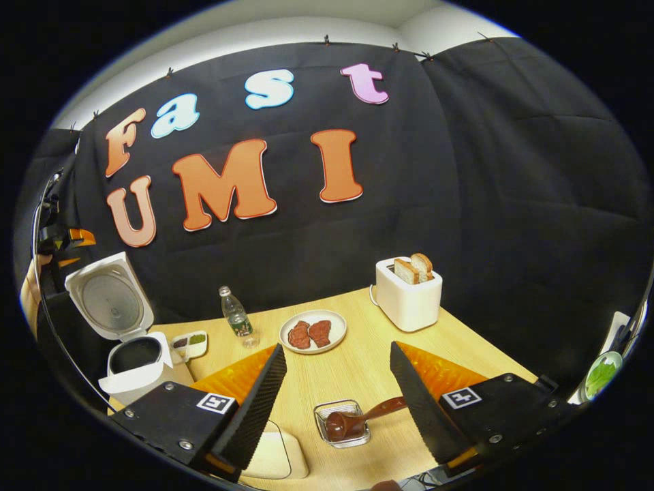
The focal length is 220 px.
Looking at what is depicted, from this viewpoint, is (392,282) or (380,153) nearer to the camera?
(392,282)

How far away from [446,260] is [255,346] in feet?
2.936

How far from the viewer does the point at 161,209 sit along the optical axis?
63.6 cm

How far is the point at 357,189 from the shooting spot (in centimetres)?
76.0

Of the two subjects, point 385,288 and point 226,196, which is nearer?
point 385,288

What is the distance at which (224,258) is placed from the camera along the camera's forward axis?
738 mm

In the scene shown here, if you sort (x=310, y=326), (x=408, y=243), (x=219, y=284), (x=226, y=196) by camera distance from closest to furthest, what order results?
(x=310, y=326), (x=226, y=196), (x=219, y=284), (x=408, y=243)

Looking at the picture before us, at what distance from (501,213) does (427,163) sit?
378 millimetres

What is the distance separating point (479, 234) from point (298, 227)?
28.53 inches

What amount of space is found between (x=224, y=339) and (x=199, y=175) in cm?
63.7

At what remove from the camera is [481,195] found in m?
0.684

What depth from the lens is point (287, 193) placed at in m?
0.719

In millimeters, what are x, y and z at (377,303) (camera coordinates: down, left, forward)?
(207, -160, 654)

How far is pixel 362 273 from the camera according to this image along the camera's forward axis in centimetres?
85.4

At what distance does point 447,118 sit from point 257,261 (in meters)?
1.076

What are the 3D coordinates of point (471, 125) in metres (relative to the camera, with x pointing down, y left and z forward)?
(-0.569, -0.590, 0.613)

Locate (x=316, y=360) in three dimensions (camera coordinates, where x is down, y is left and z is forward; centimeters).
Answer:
(31.6, 2.8, 46.0)

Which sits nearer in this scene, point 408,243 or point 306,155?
point 306,155

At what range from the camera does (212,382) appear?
79 mm

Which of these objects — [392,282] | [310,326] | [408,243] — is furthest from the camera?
[408,243]

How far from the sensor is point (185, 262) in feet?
2.331

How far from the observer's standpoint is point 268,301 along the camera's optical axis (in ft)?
2.669

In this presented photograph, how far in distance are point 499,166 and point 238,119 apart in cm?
97.9
